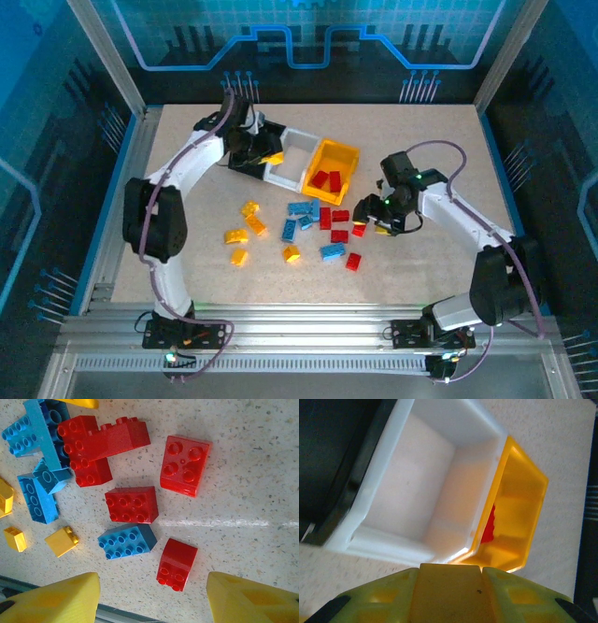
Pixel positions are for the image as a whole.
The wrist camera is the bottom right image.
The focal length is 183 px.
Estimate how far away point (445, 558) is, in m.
0.20
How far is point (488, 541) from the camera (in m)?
0.30
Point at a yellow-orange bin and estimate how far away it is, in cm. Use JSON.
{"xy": [518, 506], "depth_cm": 29.2}
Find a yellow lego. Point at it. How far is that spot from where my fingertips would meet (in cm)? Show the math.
Where the fingertips would meet: pixel (451, 577), depth ≈ 9.3 cm
Yellow lego: pixel (448, 590), depth ≈ 7.2 cm
Forward = object depth - fingertip depth = 7.2 - 9.3 = -2.1 cm
Right of the fingertips ≈ -0.1 cm
Down from the fingertips ≈ -0.3 cm
Total distance = √(forward² + right² + down²) = √((-2.1)² + (-0.1)² + (-0.3)²) = 2.1 cm
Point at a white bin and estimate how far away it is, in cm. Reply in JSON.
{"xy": [416, 488], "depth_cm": 23.1}
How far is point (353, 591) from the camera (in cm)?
6.6
